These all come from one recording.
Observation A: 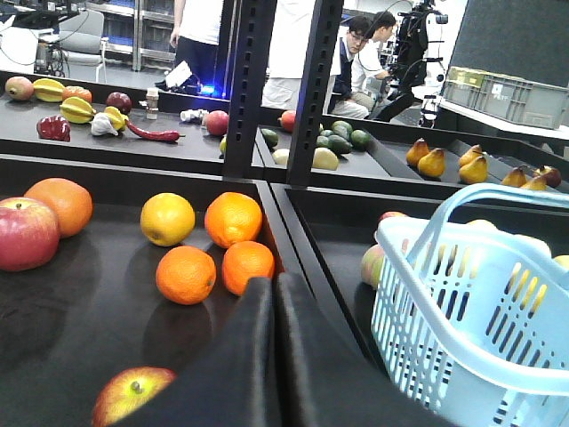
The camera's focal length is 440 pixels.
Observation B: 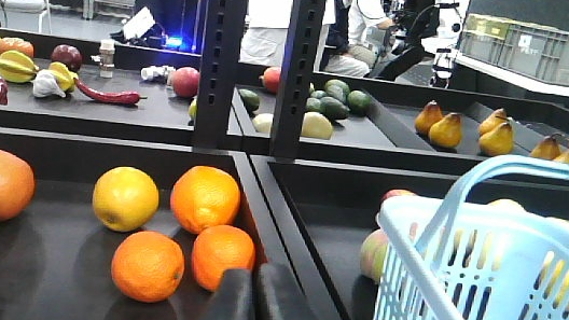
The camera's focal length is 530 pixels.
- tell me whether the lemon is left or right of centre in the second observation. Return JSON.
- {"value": "left"}
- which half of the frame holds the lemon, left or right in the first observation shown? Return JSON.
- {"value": "left"}
